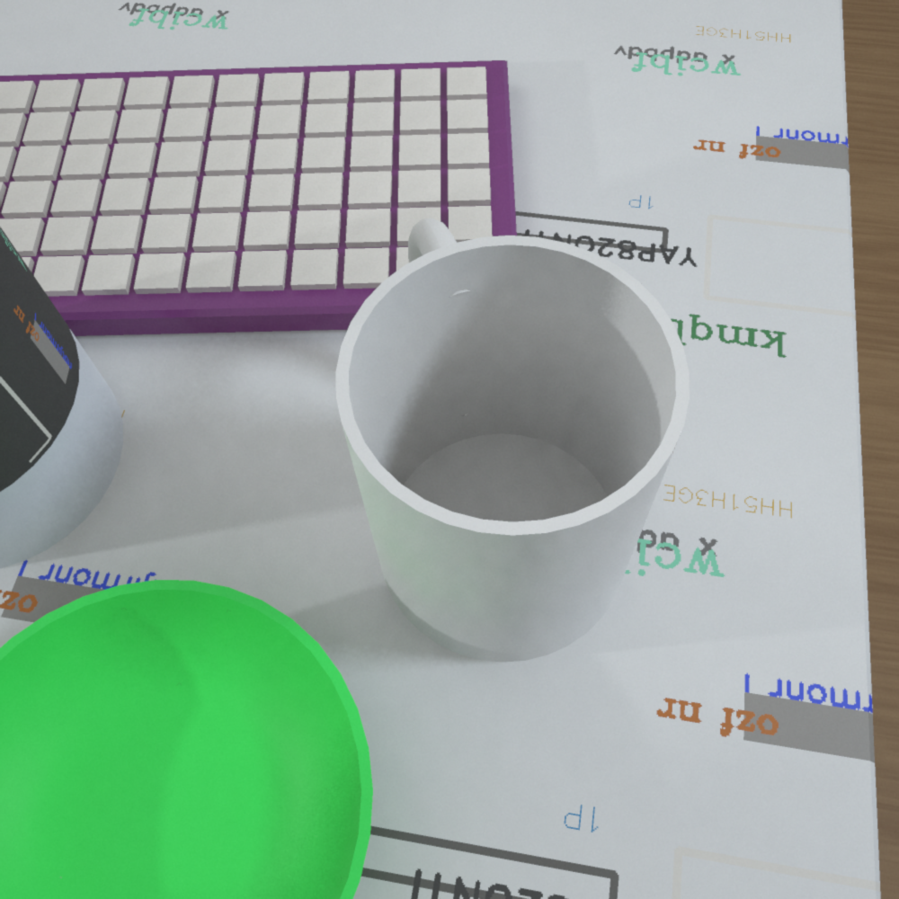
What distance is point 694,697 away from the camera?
272mm

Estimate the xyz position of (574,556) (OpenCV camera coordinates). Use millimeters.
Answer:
(28, 24, 206)

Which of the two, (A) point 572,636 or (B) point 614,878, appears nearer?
(B) point 614,878

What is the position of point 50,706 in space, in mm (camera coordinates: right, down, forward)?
(-116, 74, 264)

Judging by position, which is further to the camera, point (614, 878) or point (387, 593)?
point (387, 593)

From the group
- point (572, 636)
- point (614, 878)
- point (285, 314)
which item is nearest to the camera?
point (614, 878)

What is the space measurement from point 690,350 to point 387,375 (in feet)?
0.443

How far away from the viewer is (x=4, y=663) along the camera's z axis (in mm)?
254

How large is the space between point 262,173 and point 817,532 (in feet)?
0.799

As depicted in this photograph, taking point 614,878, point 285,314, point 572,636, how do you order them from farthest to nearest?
1. point 285,314
2. point 572,636
3. point 614,878

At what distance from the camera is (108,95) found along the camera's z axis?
1.236ft

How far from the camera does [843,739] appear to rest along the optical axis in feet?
0.869

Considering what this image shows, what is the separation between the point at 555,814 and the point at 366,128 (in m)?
0.262

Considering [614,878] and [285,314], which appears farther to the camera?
[285,314]

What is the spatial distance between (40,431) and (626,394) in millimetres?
169

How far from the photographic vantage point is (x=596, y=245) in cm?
35.3

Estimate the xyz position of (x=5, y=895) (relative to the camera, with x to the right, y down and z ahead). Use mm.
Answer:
(-118, 119, 243)

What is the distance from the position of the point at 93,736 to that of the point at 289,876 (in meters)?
0.072

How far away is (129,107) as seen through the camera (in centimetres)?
37.5

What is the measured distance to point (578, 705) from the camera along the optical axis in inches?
10.70

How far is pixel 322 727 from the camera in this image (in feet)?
0.836

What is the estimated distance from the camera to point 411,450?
293 millimetres

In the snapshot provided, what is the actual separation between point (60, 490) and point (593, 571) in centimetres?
17.1
